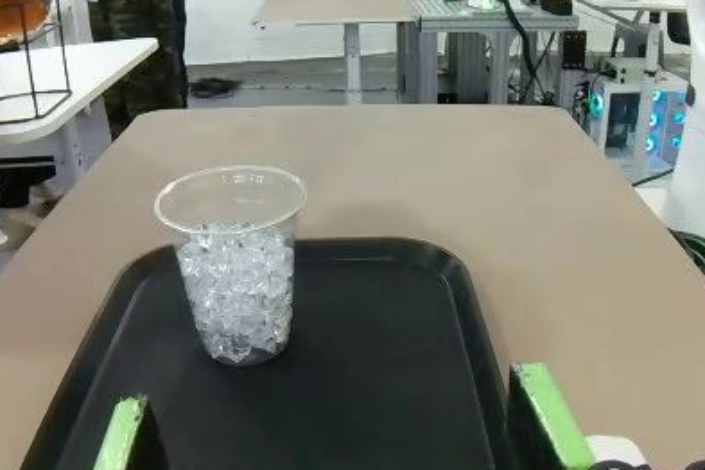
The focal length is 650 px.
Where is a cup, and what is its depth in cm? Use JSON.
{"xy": [241, 230], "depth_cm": 36.3}
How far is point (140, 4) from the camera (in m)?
2.21
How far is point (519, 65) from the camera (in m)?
2.59
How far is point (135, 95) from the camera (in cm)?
247.1
